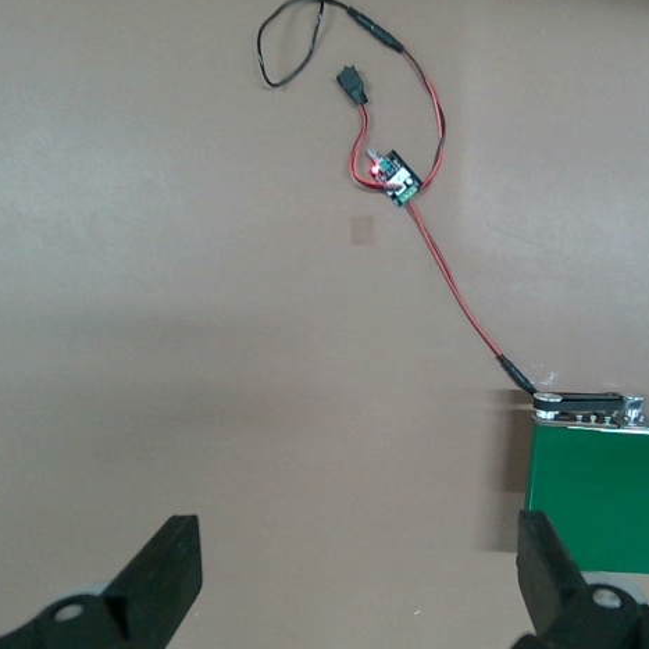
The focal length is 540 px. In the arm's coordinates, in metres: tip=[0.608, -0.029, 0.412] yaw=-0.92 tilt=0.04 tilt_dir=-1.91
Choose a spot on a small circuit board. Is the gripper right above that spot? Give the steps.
Small circuit board: at (389, 170)
Spot straight below the gripper: (378, 332)
Offset right in the image ≈ 0.016 m
Offset up in the image ≈ 0.168 m
Image right, in the arm's axes = (cos(yaw), sin(yaw)) = (cos(-0.92), sin(-0.92)) = (0.606, -0.796)
Image up, in the arm's axes = (-sin(yaw), cos(yaw)) = (0.796, 0.606)
Move = offset right × image right + offset up × image up = 0.016 × (0.606, -0.796) + 0.168 × (0.796, 0.606) = (0.143, 0.089) m
Goal = tip + move = (0.608, -0.029) + (0.143, 0.089) = (0.751, 0.060) m
Distance to move = √(0.143² + 0.089²) = 0.168 m
Lined up (within 0.02 m)? 0.168 ≥ 0.02, so no
